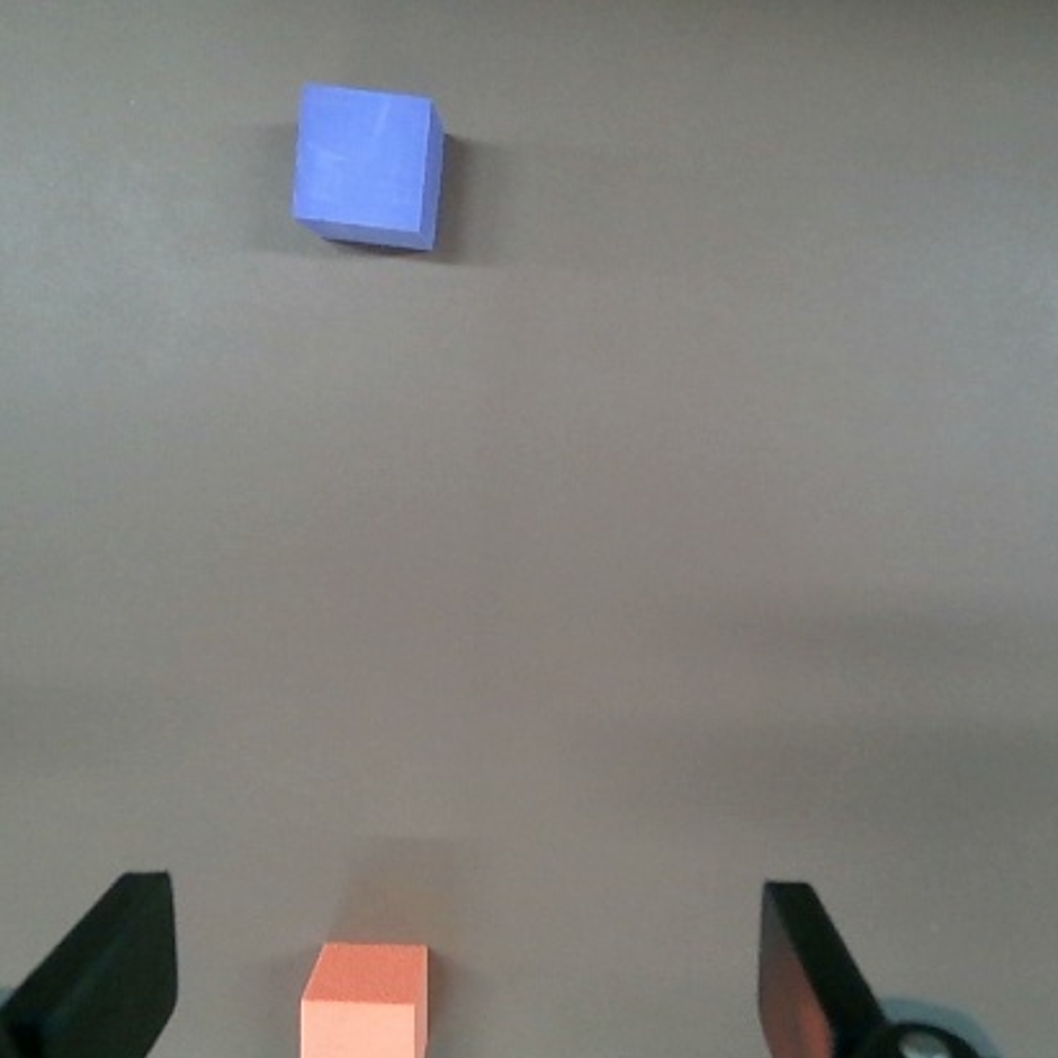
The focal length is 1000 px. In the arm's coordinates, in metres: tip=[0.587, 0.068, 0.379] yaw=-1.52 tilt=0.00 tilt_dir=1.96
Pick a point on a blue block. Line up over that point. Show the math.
Blue block: at (371, 145)
Spot straight below the gripper: (517, 564)
Gap right in the picture ≈ -0.063 m
Gap up in the picture ≈ 0.205 m
Picture right, in the arm's axes = (cos(yaw), sin(yaw)) = (cos(-1.52), sin(-1.52)) = (0.051, -0.999)
Picture up, in the arm's axes = (-sin(yaw), cos(yaw)) = (0.999, 0.051)
Move = gap right × picture right + gap up × picture up = -0.063 × (0.051, -0.999) + 0.205 × (0.999, 0.051) = (0.202, 0.073) m
Target = tip + move = (0.587, 0.068) + (0.202, 0.073) = (0.789, 0.141) m
Distance to move = √(0.202² + 0.073²) = 0.215 m
Lined up before moving (within 0.02 m)? 0.215 ≥ 0.02, so no
